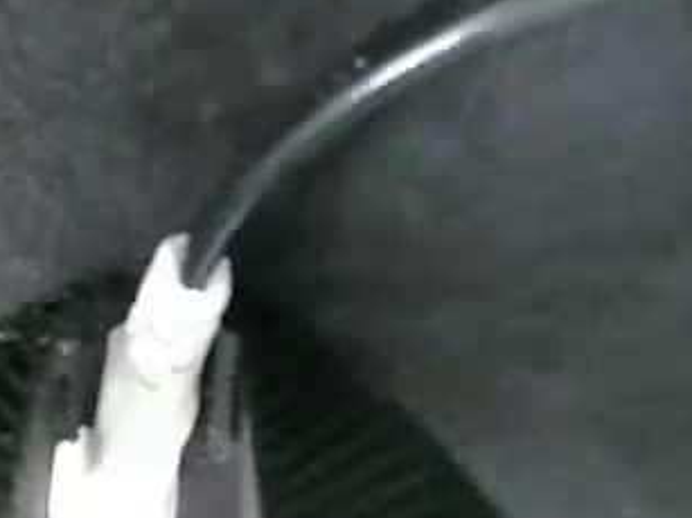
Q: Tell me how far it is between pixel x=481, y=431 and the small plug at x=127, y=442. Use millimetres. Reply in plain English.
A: ~45 millimetres
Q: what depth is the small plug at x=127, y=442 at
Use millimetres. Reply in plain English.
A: 121 millimetres or so.
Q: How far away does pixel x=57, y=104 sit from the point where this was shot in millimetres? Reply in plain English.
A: It's 105 millimetres away.
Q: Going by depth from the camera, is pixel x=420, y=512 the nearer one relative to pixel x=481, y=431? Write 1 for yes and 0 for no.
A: 1
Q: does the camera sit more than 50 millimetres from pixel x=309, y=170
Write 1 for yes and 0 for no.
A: 1
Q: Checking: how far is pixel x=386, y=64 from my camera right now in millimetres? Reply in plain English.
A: 96 millimetres or so.
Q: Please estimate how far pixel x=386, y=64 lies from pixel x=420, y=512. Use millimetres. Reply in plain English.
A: Roughly 41 millimetres in a straight line.
